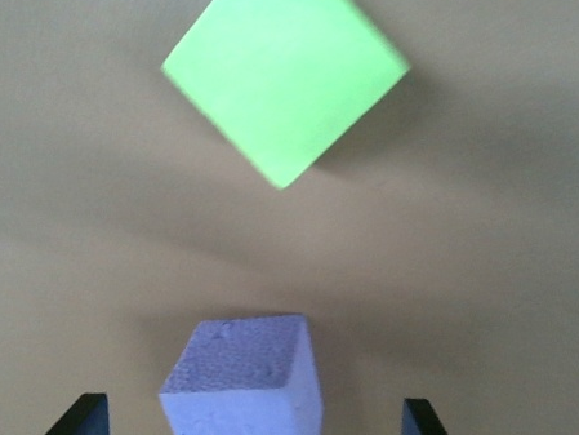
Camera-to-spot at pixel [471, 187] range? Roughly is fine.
The spot at pixel [471, 187] sits about 23 cm away.
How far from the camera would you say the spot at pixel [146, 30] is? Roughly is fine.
It's 23 cm away.
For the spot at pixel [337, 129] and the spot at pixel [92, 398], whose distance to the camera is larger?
It's the spot at pixel [337, 129].
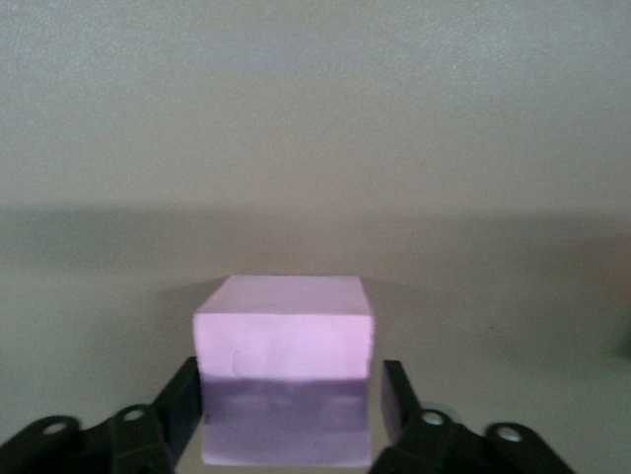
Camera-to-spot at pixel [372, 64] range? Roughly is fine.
The spot at pixel [372, 64] sits about 16 cm away.
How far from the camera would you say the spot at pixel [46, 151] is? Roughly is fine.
It's 17 cm away.
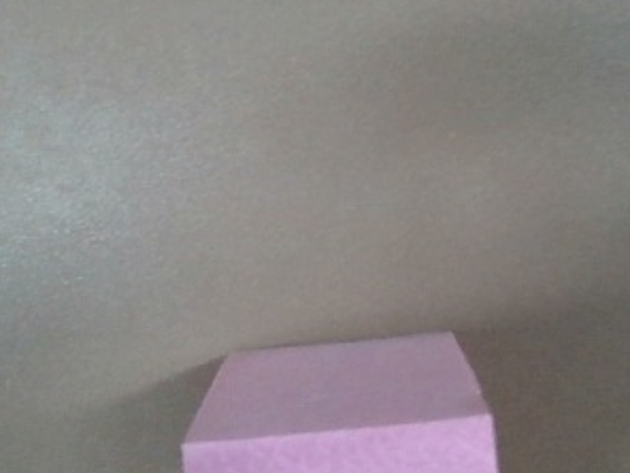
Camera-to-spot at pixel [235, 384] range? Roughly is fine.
The spot at pixel [235, 384] sits about 19 cm away.
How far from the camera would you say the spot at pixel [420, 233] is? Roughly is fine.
It's 21 cm away.
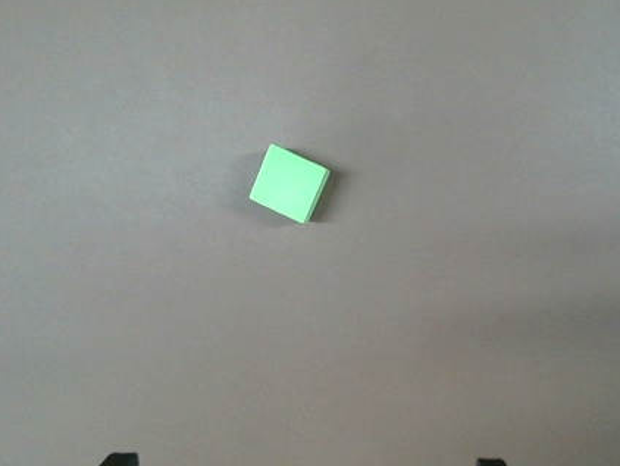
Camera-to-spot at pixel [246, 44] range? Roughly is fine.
The spot at pixel [246, 44] sits about 62 cm away.
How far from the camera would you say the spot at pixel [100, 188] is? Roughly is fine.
It's 65 cm away.
